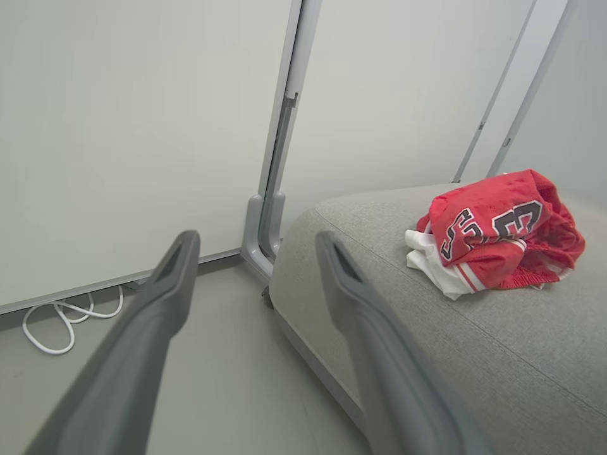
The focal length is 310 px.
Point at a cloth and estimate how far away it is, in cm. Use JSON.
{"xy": [497, 239], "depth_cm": 34.4}
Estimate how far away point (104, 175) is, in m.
0.57
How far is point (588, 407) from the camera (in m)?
0.27
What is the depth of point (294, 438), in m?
0.52
